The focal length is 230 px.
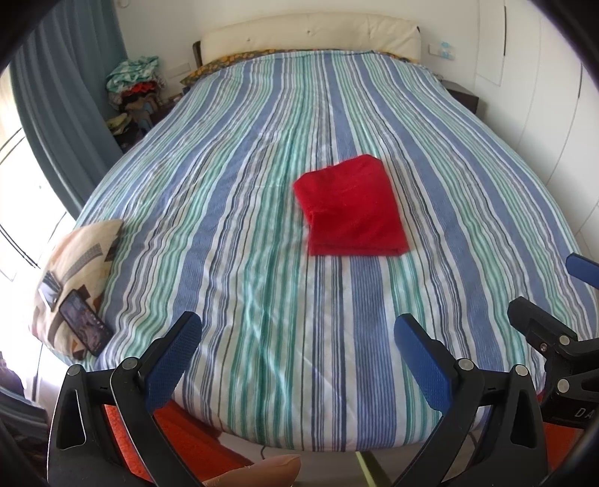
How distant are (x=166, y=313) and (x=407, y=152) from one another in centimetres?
68.2

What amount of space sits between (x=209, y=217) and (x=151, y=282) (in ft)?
0.63

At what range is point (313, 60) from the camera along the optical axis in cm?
108.1

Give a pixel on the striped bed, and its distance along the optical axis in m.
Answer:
(239,195), 0.511 m

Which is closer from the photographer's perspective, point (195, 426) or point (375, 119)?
point (195, 426)

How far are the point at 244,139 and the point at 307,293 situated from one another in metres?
0.58

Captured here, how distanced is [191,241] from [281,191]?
0.22 meters

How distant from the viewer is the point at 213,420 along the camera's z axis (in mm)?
244

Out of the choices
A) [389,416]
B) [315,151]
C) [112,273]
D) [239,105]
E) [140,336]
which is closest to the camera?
[389,416]

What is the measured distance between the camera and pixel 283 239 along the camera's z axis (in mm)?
422

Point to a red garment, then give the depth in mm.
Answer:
(352, 209), 427 mm

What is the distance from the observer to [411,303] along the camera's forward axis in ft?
1.02

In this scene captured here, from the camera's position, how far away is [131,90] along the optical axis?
1.23 meters

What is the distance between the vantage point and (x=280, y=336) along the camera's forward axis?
1.035 feet

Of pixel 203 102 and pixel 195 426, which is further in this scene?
pixel 203 102

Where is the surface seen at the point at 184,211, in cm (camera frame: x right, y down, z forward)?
(-27.5, -9.4, 51.4)

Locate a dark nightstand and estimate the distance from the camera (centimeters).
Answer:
[462, 95], 102.2 centimeters

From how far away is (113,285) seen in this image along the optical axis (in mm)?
403

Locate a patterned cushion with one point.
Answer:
(78, 273)

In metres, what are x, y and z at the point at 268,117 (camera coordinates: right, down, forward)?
(-0.112, -0.522, 0.804)

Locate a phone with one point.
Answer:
[84,324]

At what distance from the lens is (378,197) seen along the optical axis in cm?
43.1
